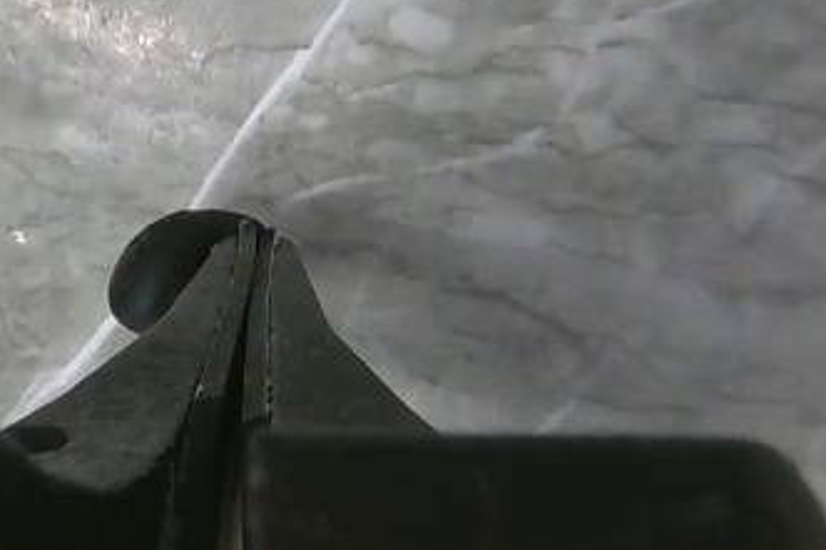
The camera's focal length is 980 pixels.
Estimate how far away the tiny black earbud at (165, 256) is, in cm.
15.5
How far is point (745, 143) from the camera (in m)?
0.16
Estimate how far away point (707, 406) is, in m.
0.17
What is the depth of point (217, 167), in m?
0.17
